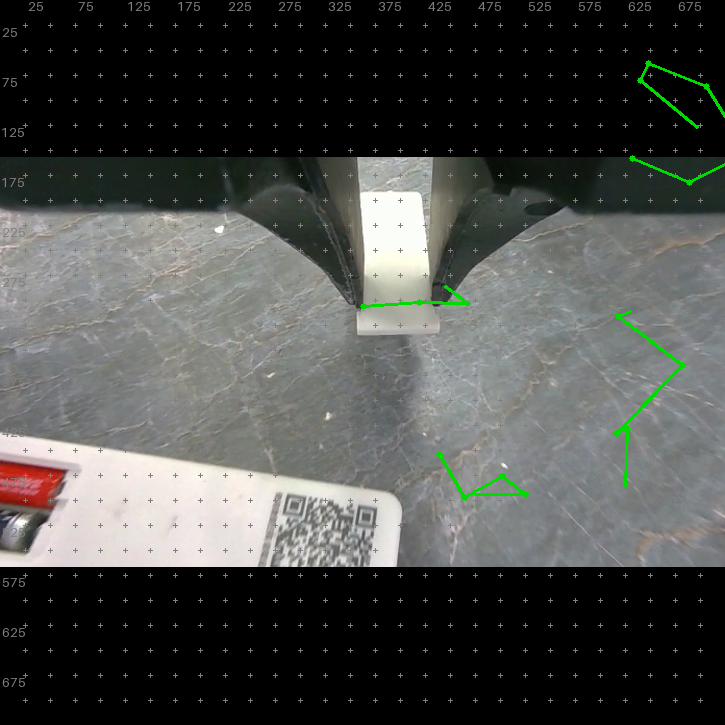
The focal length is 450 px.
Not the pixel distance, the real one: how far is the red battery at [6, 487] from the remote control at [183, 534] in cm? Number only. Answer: 4.9
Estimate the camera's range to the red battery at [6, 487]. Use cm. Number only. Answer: 12.5
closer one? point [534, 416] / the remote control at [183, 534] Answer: remote control at [183, 534]
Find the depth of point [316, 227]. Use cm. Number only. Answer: 8.3
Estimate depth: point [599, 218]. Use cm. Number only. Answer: 21.0
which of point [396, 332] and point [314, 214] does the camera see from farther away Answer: point [396, 332]
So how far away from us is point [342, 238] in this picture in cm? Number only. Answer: 9.0
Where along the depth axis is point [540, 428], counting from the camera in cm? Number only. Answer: 16.0
